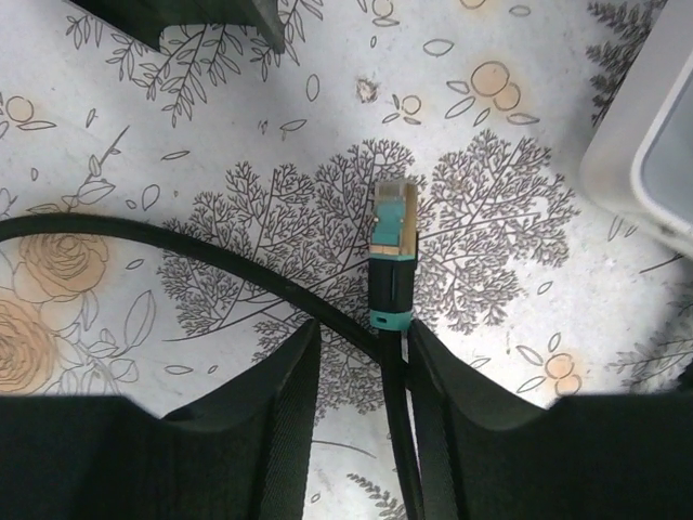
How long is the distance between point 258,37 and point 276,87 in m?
0.014

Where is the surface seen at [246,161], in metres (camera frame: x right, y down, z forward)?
(-0.030, -0.030, 0.143)

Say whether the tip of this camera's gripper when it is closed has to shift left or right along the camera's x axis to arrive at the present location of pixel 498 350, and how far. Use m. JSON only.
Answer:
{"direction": "right", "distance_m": 0.044}

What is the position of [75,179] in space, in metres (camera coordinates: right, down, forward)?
(-0.082, -0.025, 0.146)

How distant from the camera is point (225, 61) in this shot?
137 millimetres

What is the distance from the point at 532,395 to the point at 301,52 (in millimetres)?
133

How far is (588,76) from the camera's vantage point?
135 millimetres

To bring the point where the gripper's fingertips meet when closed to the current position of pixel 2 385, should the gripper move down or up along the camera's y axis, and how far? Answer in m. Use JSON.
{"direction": "down", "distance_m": 0.021}

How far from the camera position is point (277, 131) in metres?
0.141

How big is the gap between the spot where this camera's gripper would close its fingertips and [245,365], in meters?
0.043

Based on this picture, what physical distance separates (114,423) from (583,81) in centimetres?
14.9

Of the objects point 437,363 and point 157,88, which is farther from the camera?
point 157,88

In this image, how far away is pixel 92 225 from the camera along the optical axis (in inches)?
5.79

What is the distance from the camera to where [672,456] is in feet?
0.099

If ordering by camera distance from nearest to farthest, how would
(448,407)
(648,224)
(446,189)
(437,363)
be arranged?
(448,407) → (437,363) → (648,224) → (446,189)

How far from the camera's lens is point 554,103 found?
137mm

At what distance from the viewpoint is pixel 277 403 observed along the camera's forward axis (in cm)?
8.0

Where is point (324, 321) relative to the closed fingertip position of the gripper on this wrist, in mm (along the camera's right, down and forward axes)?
(-13, -1, 1)

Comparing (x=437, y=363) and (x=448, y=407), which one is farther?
(x=437, y=363)

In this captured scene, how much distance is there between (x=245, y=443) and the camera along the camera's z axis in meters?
0.055

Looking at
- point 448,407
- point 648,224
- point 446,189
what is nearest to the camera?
point 448,407

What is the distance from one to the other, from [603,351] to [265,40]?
144 millimetres

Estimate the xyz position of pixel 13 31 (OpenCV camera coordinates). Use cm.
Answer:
(-9.5, -6.5, 13.8)

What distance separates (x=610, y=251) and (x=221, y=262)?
0.124m

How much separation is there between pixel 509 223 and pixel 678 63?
0.059 meters

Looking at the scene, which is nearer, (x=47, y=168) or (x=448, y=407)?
(x=448, y=407)

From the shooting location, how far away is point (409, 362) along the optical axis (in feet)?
0.412
